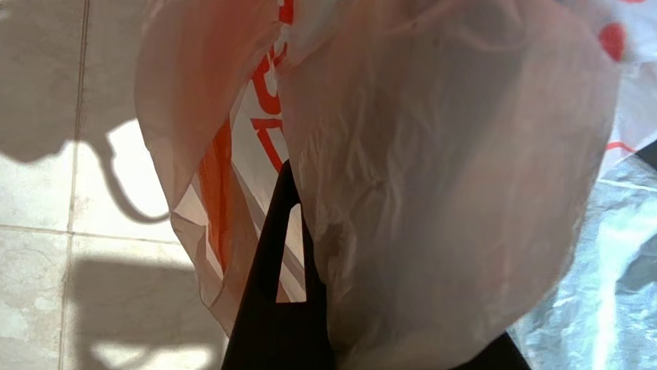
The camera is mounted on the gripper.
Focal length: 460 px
> Where along the depth axis is point <182, 349>, counting from the camera? A rough figure will do.
Point <182, 349> sits 40 cm from the camera.
> Distance from camera to point <128, 230>: does it exceed 18 cm? Return a boolean.
true
> What's the depth of point <57, 39> in this frame? A rough figure will do.
Point <57, 39> sits 27 cm from the camera.
> How far is point <30, 109> from where the picture was taken? A rough figure will do.
By my estimate, point <30, 109> is 28 cm from the camera.
> Estimate the camera's range to point <22, 352>. A rough figure will do.
The camera is separated from point <22, 352> by 36 cm.
> How far away from the viewer does point <60, 162> sit? A rough figure will do.
Seen from the camera, point <60, 162> lies at a depth of 30 cm.
